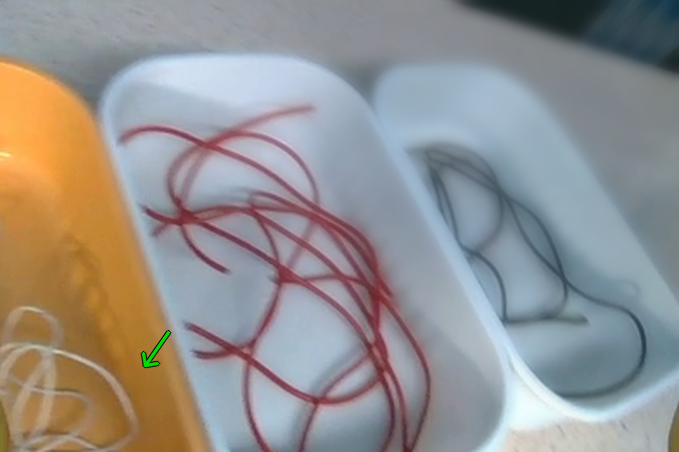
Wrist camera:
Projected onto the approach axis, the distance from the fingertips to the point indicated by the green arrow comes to 0.140 meters.
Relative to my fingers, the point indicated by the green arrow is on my left.
